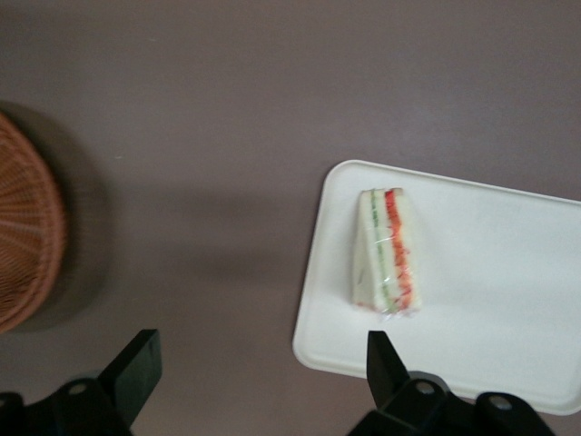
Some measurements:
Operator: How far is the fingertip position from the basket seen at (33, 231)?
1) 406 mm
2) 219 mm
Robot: 1
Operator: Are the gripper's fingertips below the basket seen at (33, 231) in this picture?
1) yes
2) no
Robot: 1
